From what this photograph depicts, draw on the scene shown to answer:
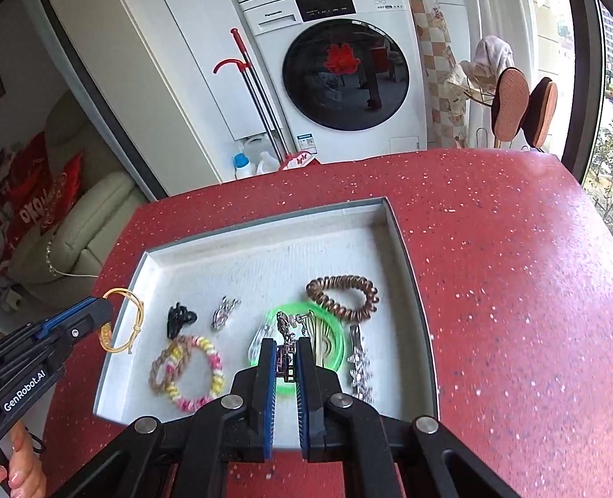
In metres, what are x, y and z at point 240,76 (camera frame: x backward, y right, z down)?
(-0.981, -0.254, -0.726)

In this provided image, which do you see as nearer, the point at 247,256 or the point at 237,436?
the point at 237,436

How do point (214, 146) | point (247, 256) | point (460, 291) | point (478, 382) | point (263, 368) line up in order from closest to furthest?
1. point (263, 368)
2. point (478, 382)
3. point (460, 291)
4. point (247, 256)
5. point (214, 146)

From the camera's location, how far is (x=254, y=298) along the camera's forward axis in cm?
26.2

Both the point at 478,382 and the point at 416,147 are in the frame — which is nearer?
the point at 478,382

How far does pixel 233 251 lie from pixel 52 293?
1338 mm

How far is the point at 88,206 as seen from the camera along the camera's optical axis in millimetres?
800

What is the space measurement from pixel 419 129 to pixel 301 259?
1.118 metres

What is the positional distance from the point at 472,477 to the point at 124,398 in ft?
1.002

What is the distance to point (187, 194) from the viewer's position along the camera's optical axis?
44.9 cm

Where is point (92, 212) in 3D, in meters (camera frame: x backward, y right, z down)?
(-0.804, -0.775, -0.156)

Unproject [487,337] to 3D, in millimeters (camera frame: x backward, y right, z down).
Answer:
(-184, 148, 66)

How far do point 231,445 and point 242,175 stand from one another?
1.201m

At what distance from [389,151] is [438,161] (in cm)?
94.4

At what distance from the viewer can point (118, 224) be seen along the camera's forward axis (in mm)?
954

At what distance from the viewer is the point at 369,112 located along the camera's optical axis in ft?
3.462

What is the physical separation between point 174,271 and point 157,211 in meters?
0.190

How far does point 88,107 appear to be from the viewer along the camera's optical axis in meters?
0.727

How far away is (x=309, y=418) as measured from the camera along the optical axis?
70mm

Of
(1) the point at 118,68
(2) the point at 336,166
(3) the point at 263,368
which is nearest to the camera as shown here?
(3) the point at 263,368

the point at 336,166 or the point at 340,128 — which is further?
the point at 340,128

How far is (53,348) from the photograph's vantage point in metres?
0.099

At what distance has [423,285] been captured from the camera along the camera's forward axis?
23.1 centimetres
